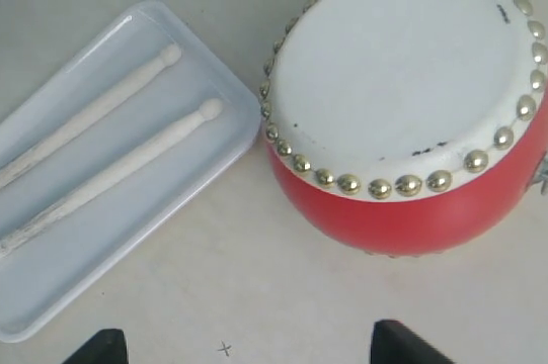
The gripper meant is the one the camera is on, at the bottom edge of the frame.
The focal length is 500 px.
Q: How far sideways must you move the gripper to be aligned with the white tray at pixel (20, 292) (meters)?
A: left: 0.166
Q: How far sideways must you move the gripper to be aligned with the drumstick at pixel (148, 71) (meters)?
A: left: 0.072
Q: How far sideways must you move the gripper to be aligned with the drum (meters)?
A: right: 0.068
Q: 0.45 m forward along the gripper axis — would that still leave it short of the white tray?
A: No.
Q: Does the TCP fall short of the drum after 0.05 m along its heading?
A: Yes.
